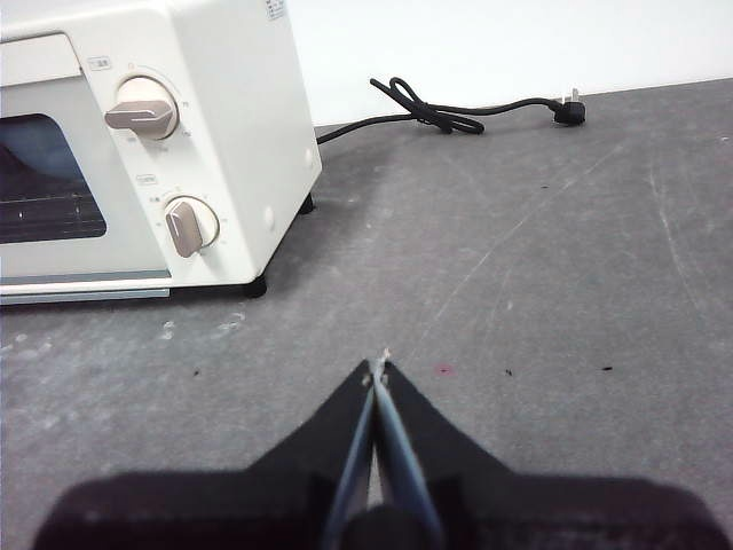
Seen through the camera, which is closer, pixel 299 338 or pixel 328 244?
pixel 299 338

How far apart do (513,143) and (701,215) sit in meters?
0.235

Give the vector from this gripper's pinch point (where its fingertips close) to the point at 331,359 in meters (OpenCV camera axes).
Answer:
(-0.028, 0.028, 0.192)

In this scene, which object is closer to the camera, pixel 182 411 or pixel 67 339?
pixel 182 411

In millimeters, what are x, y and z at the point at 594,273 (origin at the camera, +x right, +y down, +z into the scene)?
(153, 0, 362)

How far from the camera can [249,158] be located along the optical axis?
356 millimetres

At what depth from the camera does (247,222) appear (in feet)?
1.151

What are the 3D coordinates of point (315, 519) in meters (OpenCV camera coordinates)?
(-0.007, 0.029, 0.061)

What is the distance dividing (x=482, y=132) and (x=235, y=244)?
40.1 centimetres

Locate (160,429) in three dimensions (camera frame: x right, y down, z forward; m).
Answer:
(-0.122, 0.089, 0.295)

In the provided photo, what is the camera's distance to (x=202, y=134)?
12.03 inches

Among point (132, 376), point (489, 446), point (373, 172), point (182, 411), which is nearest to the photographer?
point (489, 446)

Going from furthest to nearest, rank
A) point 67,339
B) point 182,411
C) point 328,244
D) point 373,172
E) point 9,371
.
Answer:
1. point 373,172
2. point 328,244
3. point 67,339
4. point 9,371
5. point 182,411

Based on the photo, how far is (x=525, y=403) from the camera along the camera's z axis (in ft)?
0.899

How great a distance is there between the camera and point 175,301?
409 millimetres

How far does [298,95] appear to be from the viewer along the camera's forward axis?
46.3 centimetres

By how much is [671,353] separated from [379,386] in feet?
0.797

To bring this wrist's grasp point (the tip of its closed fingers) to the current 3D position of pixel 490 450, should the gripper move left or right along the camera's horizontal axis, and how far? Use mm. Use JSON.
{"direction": "right", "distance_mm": 56}

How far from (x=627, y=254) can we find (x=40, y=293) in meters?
0.441

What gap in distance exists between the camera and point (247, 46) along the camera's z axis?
361 mm

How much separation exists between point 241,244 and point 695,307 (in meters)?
0.291

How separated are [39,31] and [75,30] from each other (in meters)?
0.023

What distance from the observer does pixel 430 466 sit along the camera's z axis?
8.0 centimetres

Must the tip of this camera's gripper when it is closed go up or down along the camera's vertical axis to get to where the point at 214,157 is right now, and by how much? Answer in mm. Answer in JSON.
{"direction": "up", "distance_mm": 96}

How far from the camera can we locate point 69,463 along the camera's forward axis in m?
0.283

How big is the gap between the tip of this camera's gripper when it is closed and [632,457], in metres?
0.169
